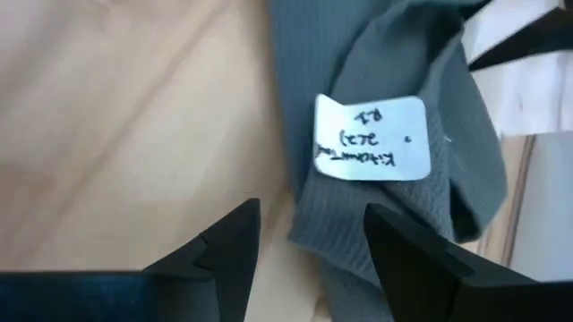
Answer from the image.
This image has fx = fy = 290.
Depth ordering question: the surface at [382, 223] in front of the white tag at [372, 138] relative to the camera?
yep
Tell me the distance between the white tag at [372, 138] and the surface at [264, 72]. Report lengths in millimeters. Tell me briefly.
Best guess: 64 mm.
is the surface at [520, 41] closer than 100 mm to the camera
nope
